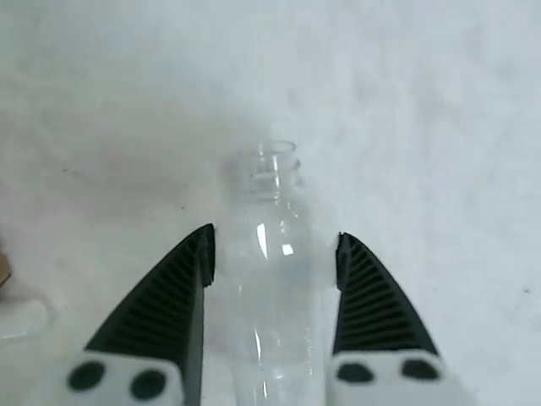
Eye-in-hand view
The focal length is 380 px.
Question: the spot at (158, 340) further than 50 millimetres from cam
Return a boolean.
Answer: true

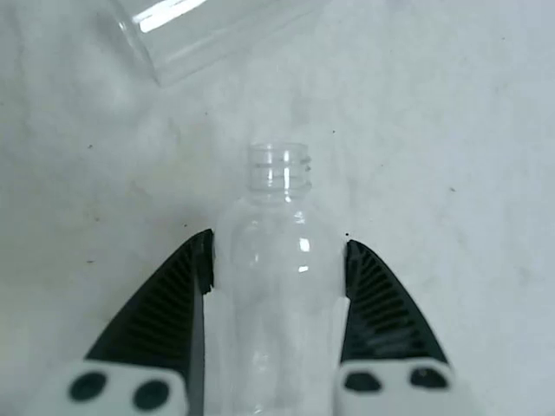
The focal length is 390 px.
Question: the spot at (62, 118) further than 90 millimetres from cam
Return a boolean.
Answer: true

